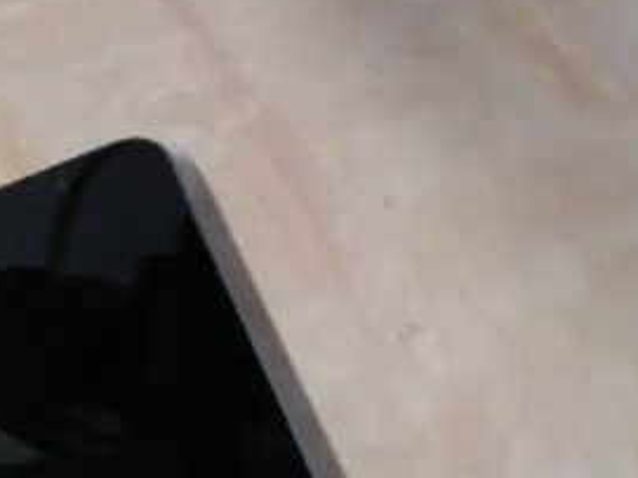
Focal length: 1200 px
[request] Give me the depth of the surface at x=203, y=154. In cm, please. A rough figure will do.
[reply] 31
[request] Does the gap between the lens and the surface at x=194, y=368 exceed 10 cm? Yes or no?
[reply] Yes.
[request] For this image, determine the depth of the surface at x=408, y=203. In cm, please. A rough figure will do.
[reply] 29
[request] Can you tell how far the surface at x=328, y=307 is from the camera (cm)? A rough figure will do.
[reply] 28
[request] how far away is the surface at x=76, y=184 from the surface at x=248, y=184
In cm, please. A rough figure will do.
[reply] 4
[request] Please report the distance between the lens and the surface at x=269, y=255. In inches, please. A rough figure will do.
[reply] 11
